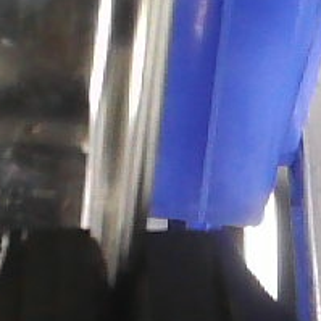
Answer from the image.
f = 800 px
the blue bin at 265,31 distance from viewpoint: 26.7cm
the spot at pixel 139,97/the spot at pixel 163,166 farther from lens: The spot at pixel 163,166
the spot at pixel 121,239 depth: 12.2cm
